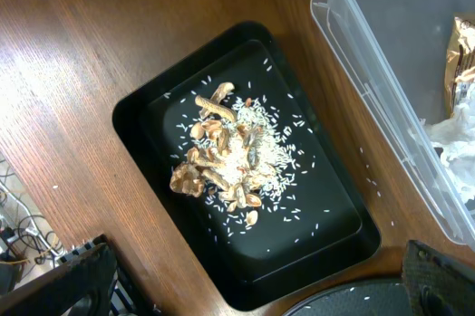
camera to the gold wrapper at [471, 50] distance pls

26.9 cm

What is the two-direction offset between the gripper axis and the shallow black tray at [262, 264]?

0.1 cm right, then 21.2 cm down

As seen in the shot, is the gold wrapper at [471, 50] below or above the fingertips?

above

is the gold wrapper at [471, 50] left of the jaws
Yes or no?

no

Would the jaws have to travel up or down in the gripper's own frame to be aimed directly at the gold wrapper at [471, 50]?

up

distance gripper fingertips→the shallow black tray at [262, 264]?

28.8 cm

